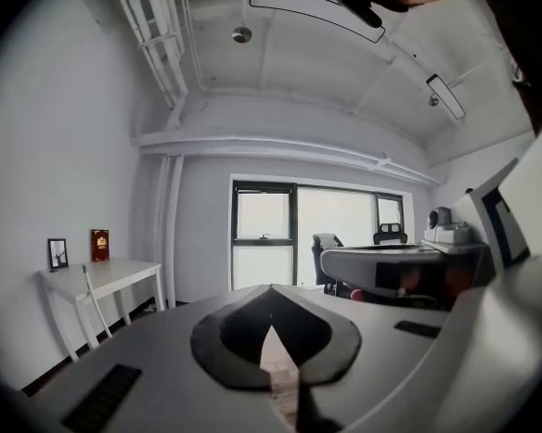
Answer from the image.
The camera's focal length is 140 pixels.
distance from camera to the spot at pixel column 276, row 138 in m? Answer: approx. 1.3 metres
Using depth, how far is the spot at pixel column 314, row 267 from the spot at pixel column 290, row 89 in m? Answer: approx. 2.8 metres
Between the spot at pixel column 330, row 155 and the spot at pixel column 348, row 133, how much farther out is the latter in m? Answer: approx. 0.3 metres
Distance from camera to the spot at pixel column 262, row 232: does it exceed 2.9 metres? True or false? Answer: false
